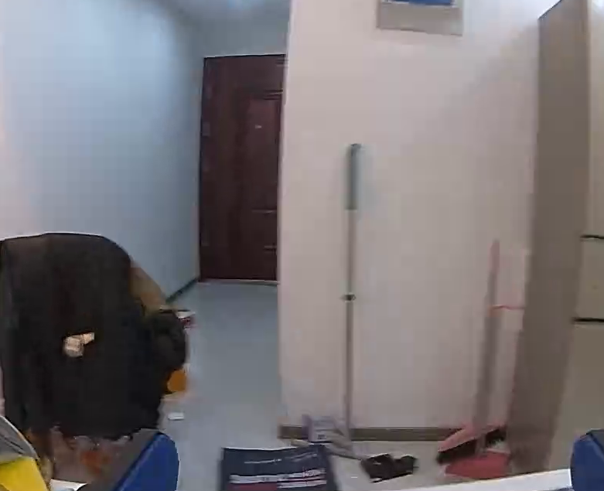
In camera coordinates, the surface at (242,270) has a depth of 448.5 centimeters.
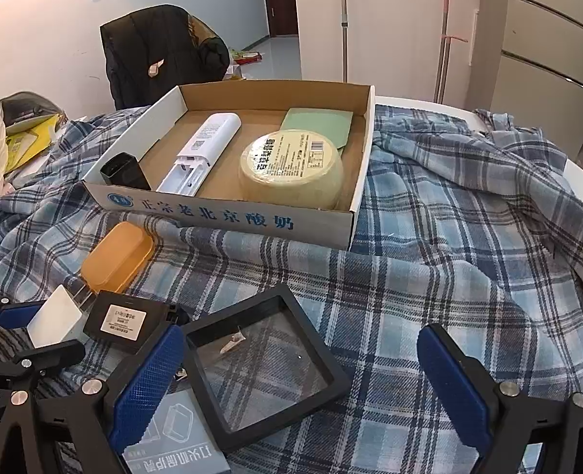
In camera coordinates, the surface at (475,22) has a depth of 95.3 centimeters.
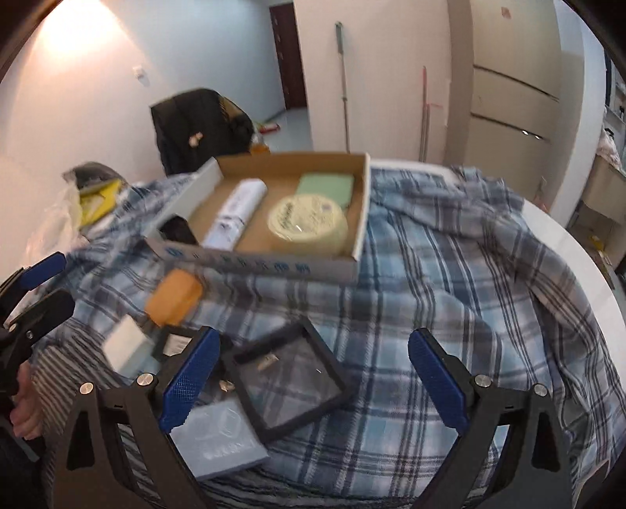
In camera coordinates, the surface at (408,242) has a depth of 23.5 centimeters.
